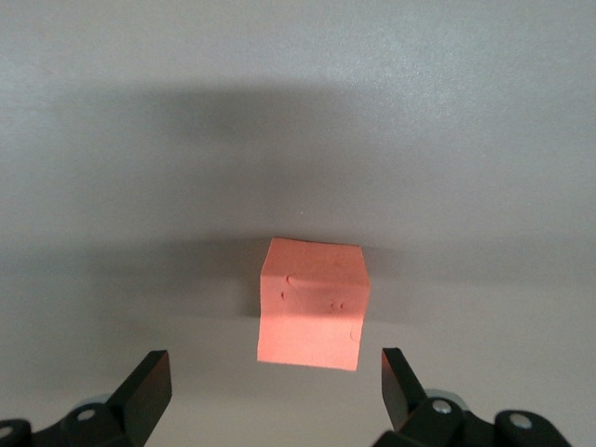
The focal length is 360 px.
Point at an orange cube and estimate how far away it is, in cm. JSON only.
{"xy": [311, 304], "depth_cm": 21.6}
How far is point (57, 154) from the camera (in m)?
0.255
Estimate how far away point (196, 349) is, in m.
0.304
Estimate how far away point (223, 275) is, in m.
0.279
